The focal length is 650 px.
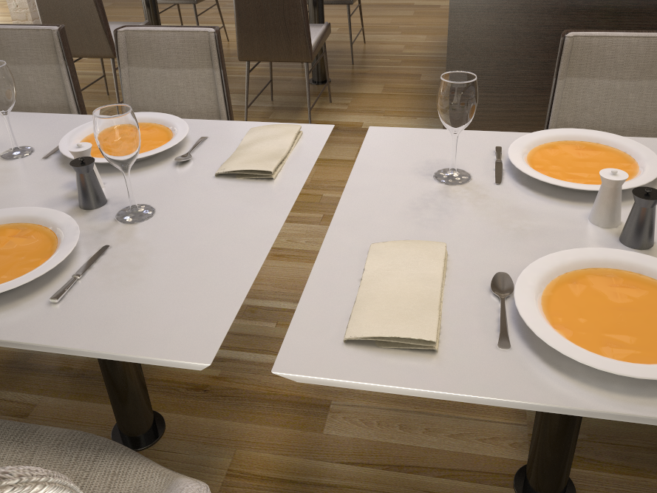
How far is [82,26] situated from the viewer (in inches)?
140

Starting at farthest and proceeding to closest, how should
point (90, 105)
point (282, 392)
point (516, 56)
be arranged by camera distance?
point (90, 105) → point (516, 56) → point (282, 392)

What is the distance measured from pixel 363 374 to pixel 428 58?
4.15 m

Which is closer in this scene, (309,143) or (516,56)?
(309,143)

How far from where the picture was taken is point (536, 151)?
4.93 ft

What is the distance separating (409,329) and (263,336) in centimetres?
127

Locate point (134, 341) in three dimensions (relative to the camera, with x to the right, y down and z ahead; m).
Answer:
(-0.30, 0.15, 1.03)

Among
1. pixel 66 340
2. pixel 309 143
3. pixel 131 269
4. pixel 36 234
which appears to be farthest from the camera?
pixel 309 143

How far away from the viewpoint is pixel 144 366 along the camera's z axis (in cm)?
210

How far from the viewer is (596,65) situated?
1.88m

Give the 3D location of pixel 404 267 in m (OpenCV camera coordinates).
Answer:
(0.13, 0.04, 1.14)

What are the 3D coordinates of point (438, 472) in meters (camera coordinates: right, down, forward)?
(0.29, 0.59, 1.71)

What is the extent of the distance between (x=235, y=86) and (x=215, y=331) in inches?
141

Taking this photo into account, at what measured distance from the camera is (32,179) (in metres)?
1.54

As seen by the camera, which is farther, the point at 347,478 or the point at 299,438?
the point at 299,438

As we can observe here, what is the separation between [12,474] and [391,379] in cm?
58

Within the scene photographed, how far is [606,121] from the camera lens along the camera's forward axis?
6.36 ft

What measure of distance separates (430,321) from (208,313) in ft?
1.19

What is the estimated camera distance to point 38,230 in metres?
1.29

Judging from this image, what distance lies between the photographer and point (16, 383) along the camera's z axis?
2.05 m

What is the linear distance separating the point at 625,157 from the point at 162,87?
1466 mm

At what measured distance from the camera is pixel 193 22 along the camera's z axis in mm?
5940
